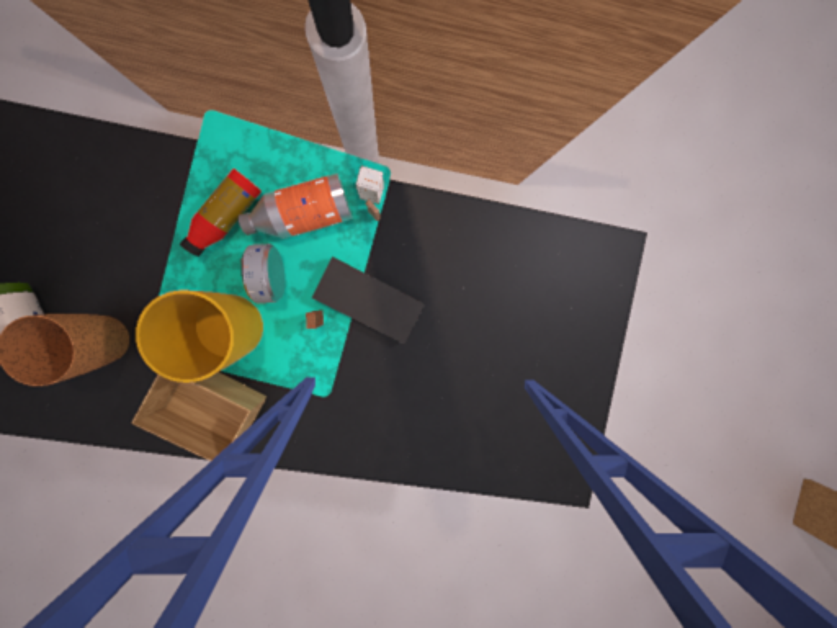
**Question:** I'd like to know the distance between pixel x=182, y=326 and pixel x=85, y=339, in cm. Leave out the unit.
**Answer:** 11

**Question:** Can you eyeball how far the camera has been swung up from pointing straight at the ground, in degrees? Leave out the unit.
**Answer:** 6

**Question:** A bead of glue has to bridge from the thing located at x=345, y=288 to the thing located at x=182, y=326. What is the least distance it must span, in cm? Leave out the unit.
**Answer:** 9

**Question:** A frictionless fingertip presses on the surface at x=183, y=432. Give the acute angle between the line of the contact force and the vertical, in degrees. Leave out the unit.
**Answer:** 90

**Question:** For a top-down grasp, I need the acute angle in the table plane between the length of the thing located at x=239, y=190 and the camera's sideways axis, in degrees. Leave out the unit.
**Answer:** 50

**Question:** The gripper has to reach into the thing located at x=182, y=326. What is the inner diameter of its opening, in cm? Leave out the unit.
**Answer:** 11

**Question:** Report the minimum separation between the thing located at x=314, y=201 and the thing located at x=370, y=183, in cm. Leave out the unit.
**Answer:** 2

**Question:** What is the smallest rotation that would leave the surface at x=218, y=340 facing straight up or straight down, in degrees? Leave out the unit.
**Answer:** 0

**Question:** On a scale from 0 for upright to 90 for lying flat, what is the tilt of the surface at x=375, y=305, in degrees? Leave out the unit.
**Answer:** 90

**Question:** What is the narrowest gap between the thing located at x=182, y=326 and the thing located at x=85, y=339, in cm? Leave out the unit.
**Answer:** 9

